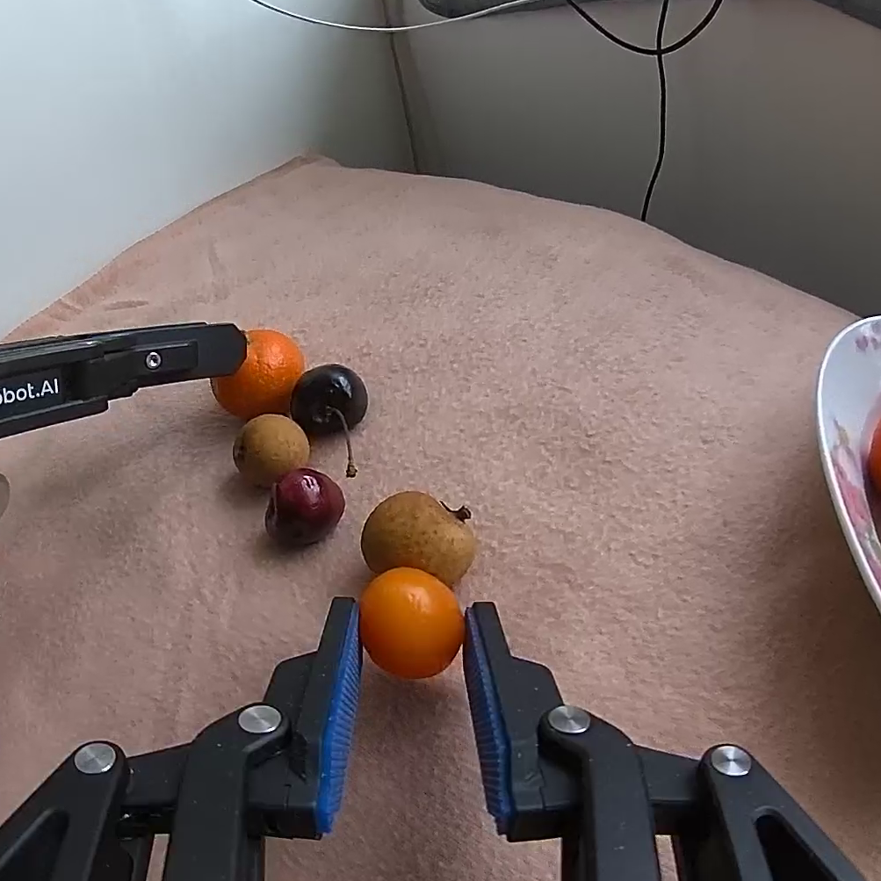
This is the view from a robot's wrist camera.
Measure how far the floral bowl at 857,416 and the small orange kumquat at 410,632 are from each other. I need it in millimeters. approximately 163mm
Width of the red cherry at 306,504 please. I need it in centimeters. approximately 2.2cm
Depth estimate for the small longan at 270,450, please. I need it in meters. approximately 0.174m
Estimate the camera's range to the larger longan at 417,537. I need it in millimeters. approximately 139mm
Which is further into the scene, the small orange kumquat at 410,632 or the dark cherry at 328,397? the dark cherry
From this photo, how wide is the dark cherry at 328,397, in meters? approximately 0.029m
